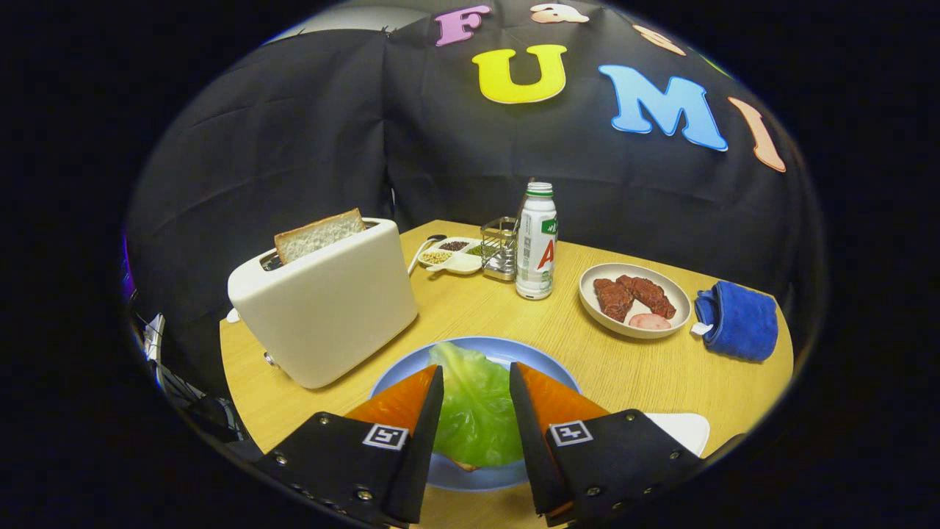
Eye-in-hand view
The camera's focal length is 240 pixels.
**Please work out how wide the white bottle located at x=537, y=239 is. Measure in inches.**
2.4

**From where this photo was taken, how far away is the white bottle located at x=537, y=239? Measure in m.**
0.340

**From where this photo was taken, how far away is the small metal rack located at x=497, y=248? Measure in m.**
0.450

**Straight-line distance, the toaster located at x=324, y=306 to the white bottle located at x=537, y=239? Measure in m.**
0.293

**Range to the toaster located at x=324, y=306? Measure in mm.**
215

